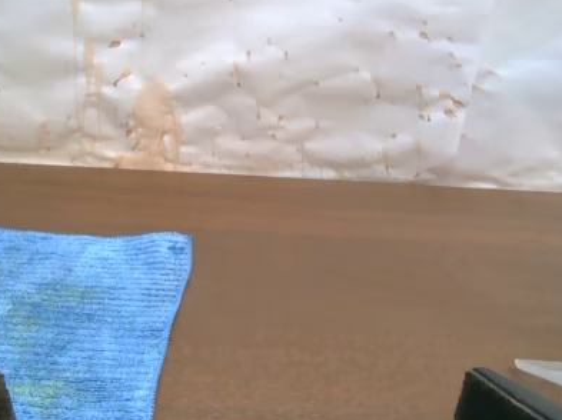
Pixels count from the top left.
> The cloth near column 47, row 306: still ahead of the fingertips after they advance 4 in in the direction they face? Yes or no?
yes
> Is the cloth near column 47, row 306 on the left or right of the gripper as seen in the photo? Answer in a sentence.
Aligning the TCP with the cloth near column 47, row 306 requires a shift to the left.
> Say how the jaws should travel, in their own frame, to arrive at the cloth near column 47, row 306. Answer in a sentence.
The hand-frame displacement from the fingertips to the cloth near column 47, row 306 is 6.1 in to the left, 5.8 in down and 8.8 in forward.
